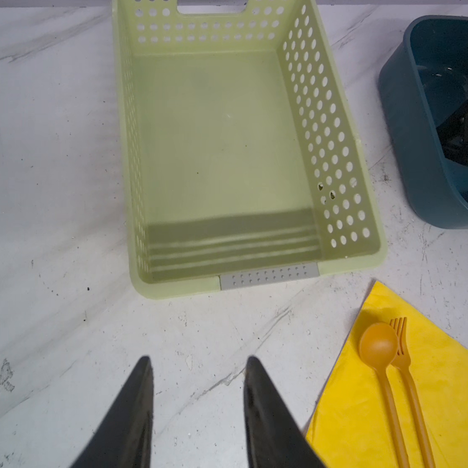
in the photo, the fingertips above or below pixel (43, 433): Above.
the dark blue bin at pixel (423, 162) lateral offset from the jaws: Right 9.7 in.
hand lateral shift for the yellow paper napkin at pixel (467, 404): Right 10.6 in.
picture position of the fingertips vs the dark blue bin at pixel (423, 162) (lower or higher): Lower.
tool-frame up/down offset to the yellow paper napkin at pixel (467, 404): Down 7.8 in.
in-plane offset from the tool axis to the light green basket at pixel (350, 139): Right 5.5 in / up 1.1 in.
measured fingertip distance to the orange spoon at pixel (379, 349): 10.4 in.
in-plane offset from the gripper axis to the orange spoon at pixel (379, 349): Right 7.0 in / down 5.9 in.
